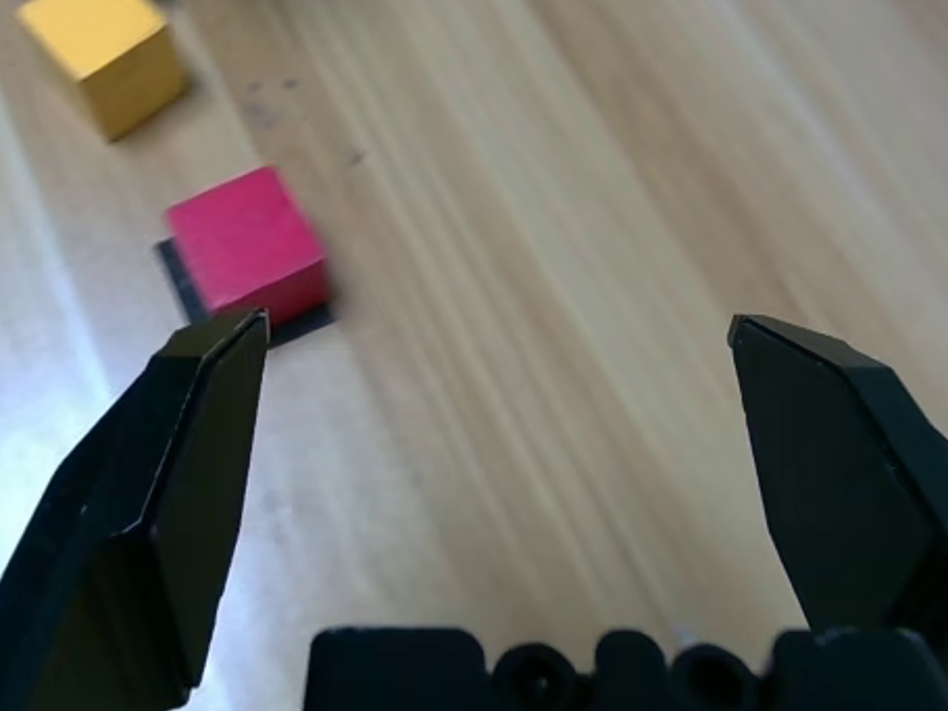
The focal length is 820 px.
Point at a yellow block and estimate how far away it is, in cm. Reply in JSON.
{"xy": [101, 30], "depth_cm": 28.7}
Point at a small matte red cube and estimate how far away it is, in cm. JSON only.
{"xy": [248, 249], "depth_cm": 26.2}
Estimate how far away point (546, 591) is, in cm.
26.8
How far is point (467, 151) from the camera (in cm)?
33.0
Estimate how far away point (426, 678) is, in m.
0.060
